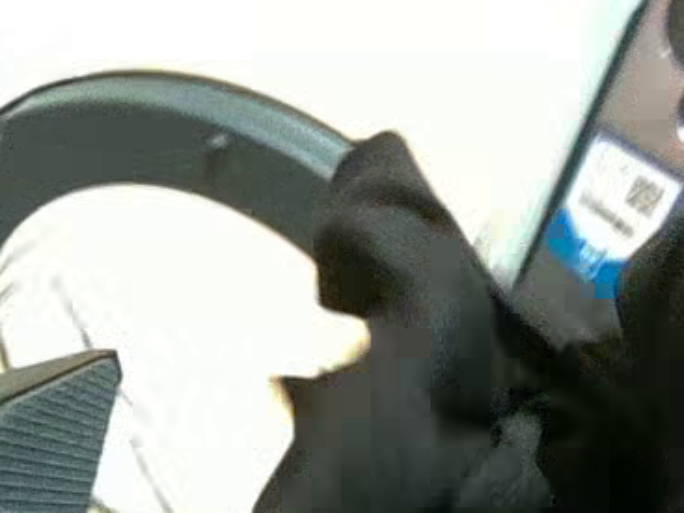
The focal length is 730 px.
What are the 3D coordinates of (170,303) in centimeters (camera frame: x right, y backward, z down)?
(-9.3, -39.9, 2.6)

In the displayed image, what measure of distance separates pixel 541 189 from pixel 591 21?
88mm

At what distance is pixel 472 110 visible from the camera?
430mm

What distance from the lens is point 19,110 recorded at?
0.40m

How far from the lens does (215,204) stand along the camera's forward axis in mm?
377

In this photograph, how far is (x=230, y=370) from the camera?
15.85 inches

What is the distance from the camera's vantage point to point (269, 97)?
0.37 meters

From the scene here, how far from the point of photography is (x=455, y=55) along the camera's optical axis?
17.09 inches

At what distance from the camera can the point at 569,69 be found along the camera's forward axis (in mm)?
373

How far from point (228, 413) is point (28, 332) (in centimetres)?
12.6

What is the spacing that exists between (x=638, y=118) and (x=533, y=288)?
11.3 cm

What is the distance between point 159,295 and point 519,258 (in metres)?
0.20

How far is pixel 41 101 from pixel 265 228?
0.456 feet

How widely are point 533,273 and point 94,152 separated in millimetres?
252

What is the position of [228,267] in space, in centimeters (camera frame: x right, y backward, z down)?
(-5.9, -38.5, 0.6)

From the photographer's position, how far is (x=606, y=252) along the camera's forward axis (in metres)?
0.39

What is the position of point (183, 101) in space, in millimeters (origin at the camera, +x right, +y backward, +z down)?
(-78, -369, -76)

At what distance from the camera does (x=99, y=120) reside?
0.38 m
